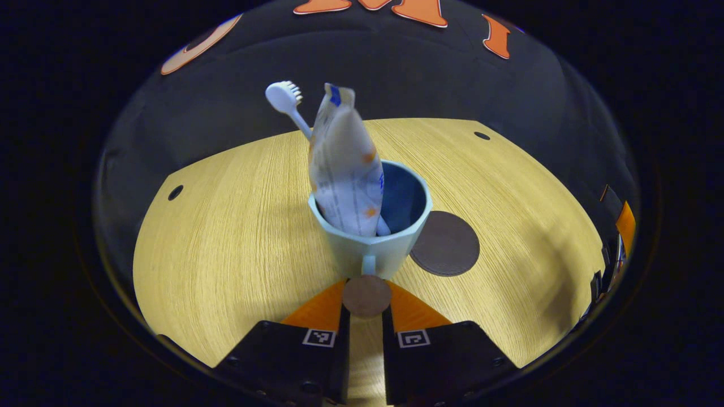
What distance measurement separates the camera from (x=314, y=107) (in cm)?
41.1

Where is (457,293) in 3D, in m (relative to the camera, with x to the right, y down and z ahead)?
(0.126, 0.128, 0.191)

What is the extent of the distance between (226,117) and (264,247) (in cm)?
43.3

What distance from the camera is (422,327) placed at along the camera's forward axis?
72 millimetres

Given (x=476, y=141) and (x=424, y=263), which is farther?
(x=476, y=141)

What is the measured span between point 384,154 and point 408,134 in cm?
14.2

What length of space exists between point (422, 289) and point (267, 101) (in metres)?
0.564

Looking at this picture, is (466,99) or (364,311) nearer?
(364,311)

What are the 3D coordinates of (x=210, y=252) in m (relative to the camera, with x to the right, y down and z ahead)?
(-0.269, 0.089, 0.227)

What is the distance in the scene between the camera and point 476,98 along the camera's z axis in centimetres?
43.6

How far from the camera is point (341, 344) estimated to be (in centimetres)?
6.2

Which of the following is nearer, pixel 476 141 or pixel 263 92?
pixel 263 92

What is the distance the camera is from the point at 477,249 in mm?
232

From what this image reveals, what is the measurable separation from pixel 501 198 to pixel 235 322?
544 mm

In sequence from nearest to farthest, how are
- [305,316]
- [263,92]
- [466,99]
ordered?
[305,316] → [263,92] → [466,99]

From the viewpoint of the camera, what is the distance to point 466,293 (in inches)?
7.47

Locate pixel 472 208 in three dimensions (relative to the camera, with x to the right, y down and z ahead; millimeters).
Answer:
(203, 2, 292)

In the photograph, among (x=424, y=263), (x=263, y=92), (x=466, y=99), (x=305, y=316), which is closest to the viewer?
(x=305, y=316)

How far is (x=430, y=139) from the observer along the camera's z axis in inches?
17.69

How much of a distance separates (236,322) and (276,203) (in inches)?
9.58

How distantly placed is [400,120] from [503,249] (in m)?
0.508

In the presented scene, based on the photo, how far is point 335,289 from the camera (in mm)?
119

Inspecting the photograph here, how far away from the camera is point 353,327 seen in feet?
0.526
